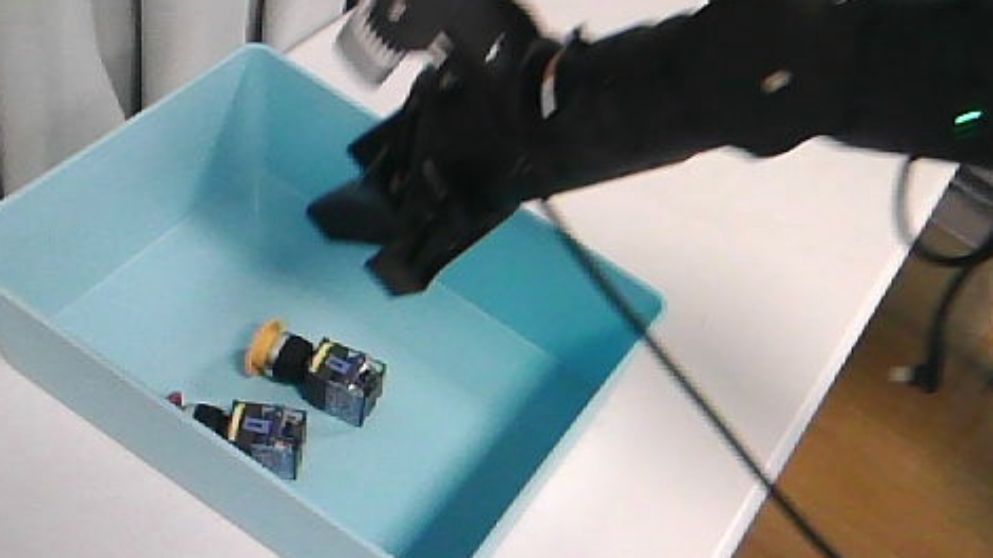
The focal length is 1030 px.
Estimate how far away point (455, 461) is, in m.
0.64
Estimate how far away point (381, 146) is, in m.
0.46
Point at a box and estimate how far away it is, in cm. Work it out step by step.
Location: (125, 273)
Opposite edges: (80, 155), (539, 478)
Span in pixels = sqrt((539 - 80)^2 + (478 - 155)^2) = 561 px
True span: about 31.8 cm
Depth = focal length * true span / span in pixels = 1030 * 31.8 / 561 = 58.4 cm
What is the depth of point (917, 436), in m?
1.83
